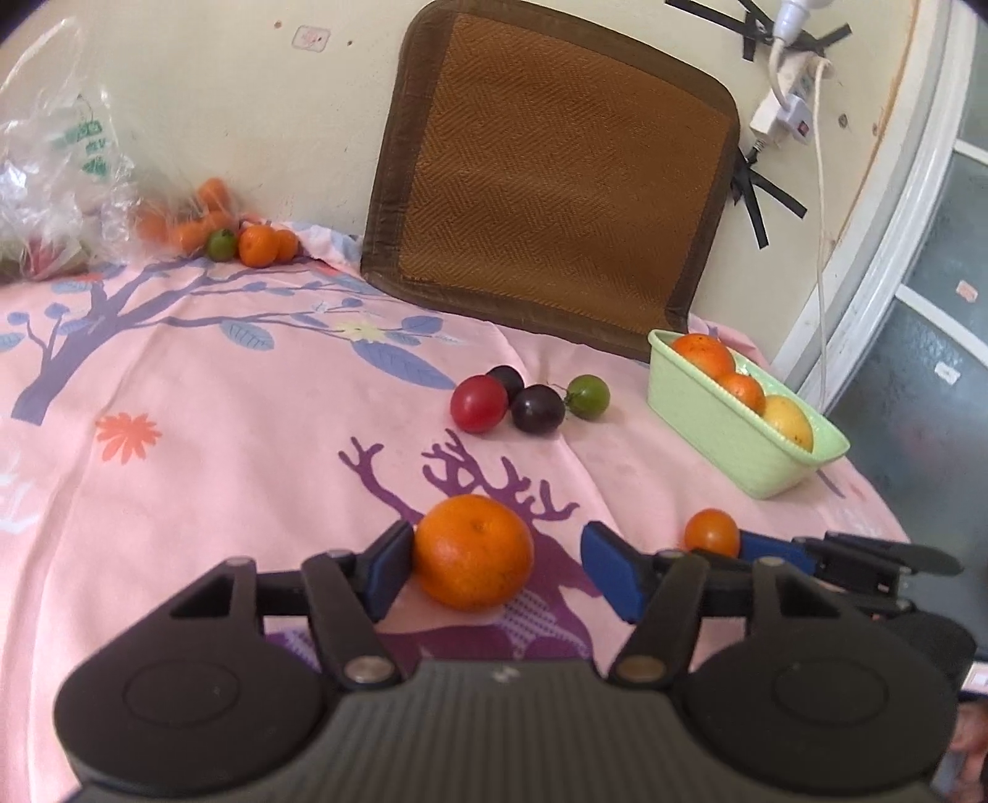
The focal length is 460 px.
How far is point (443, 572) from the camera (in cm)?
13.4
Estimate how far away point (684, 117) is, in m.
0.391
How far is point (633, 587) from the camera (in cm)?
10.5
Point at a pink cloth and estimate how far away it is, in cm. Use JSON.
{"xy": [197, 414], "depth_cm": 17.3}
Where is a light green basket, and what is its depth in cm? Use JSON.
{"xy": [763, 461], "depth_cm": 27.5}
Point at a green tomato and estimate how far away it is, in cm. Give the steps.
Position in the image: (588, 394)
Edge pixels: (581, 417), (595, 375)
Size in the image = √((595 - 581)² + (417 - 375)²) = 44 px
Actual size ≈ 2.9 cm
Depth = focal length · actual size / size in the image = 460 · 2.9 / 44 = 30.3 cm
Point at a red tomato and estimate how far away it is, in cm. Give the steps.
Position in the image: (478, 405)
Edge pixels: (479, 375), (479, 433)
Size in the image = 433 - 375 = 58 px
Actual size ≈ 2.9 cm
Depth = focal length · actual size / size in the image = 460 · 2.9 / 58 = 23.0 cm
